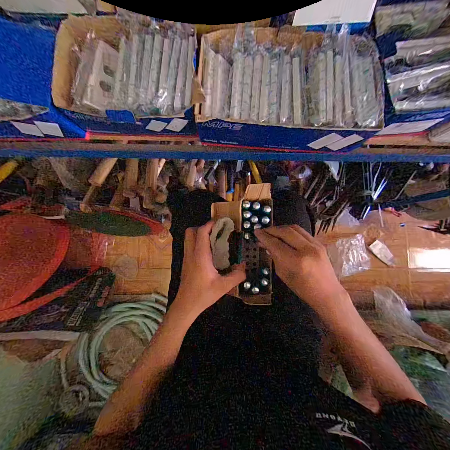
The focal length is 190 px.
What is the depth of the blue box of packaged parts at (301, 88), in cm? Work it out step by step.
Edges: (199, 84), (384, 90)
Real span ≈ 32.2 cm
Span in pixels = √((384 − 199)² + (90 − 84)²) = 185 px
Distance = focal length × real span / span in pixels = 190 × 32.2 / 185 = 33.1 cm
